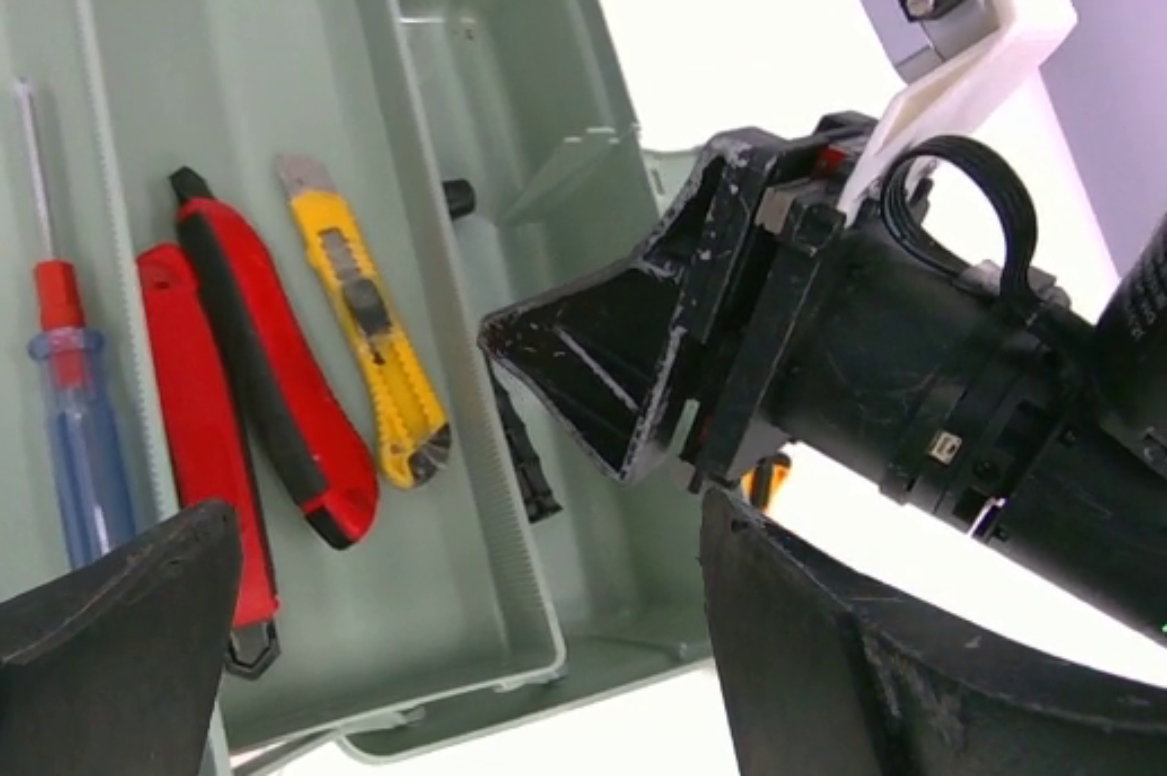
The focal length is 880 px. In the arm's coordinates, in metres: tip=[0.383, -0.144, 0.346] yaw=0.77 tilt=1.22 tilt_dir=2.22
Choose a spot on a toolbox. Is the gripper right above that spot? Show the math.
Toolbox: pixel (391, 21)
Where the gripper would land: (304, 619)
Error right in the image: about 0.015 m
Error up in the image: about 0.239 m
Image right, in the arm's axes = (cos(yaw), sin(yaw)) = (cos(0.77), sin(0.77)) = (0.718, 0.696)
Image up, in the arm's axes = (-sin(yaw), cos(yaw)) = (-0.696, 0.718)
Move = error right * image right + error up * image up = 0.015 * (0.718, 0.696) + 0.239 * (-0.696, 0.718) = (-0.156, 0.182) m
Goal = tip + move = (0.383, -0.144) + (-0.156, 0.182) = (0.227, 0.038) m
Distance to move = sqrt((-0.156)^2 + 0.182^2) = 0.240 m
Lined up (within 0.02 m)? 0.240 >= 0.02, so no
